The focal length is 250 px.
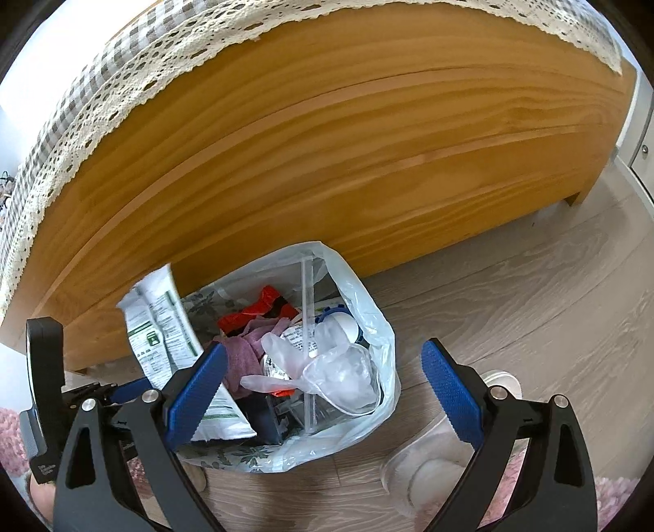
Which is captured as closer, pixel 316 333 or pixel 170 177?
pixel 170 177

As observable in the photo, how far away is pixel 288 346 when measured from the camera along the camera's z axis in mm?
245

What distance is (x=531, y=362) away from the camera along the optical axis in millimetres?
294

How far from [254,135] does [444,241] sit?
301 millimetres

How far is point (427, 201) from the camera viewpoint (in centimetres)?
24.8

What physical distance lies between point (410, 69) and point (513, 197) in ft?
0.888

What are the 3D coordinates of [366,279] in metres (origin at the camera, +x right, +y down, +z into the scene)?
(0.070, 0.014, 0.429)

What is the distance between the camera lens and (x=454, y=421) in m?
0.073

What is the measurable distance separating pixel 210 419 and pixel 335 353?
0.139m

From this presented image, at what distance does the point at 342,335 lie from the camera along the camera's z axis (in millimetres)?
261

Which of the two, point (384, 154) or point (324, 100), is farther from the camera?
point (384, 154)

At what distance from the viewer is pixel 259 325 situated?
0.275 meters

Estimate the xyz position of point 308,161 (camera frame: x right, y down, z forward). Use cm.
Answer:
(-1.2, -8.1, 17.3)

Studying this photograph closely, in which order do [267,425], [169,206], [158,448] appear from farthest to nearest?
[267,425]
[169,206]
[158,448]

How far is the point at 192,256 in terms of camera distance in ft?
0.754

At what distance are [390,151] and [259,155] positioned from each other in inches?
3.98

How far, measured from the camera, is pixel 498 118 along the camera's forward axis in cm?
15.5
